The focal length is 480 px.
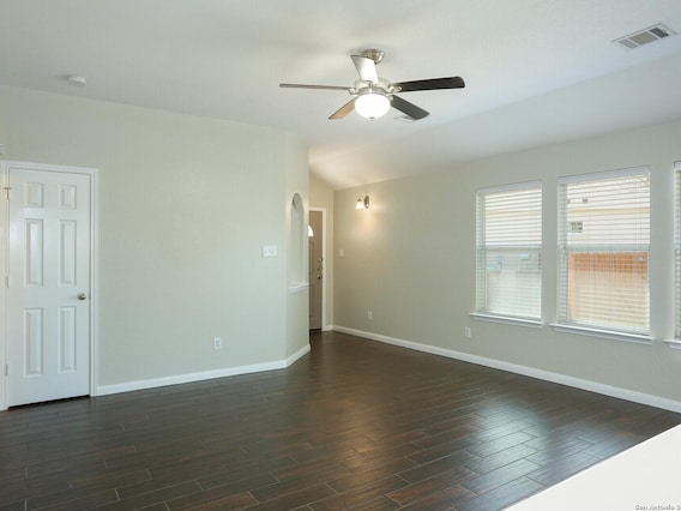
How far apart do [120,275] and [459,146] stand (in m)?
3.94

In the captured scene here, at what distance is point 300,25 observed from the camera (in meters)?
3.00

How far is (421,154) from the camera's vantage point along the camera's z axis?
238 inches

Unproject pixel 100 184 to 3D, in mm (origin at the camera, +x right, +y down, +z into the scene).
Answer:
(-2274, -675, 4572)

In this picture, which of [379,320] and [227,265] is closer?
[227,265]

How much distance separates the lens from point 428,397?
4437 mm

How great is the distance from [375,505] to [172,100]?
3.85m

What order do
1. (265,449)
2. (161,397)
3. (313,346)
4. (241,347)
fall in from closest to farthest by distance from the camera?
(265,449), (161,397), (241,347), (313,346)

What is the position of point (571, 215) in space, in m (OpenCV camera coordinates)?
(2.40, -0.42, 4.87)

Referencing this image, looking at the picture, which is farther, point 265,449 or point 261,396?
point 261,396

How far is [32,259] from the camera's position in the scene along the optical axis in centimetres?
430

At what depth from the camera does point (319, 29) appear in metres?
3.04

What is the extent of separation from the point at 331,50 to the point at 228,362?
3432mm

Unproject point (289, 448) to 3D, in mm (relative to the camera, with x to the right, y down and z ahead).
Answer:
(-351, 1330, 3295)

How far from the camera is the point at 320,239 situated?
8.15m

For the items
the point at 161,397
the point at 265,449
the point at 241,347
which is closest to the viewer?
the point at 265,449

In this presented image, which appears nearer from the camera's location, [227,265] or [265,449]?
[265,449]

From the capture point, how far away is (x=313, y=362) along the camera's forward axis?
5.86 m

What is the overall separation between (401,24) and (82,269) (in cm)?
355

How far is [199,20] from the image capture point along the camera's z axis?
2966 mm

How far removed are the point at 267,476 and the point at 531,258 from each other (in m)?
3.76

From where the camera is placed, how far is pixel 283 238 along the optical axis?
5.62m

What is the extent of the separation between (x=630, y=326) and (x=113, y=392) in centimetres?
494
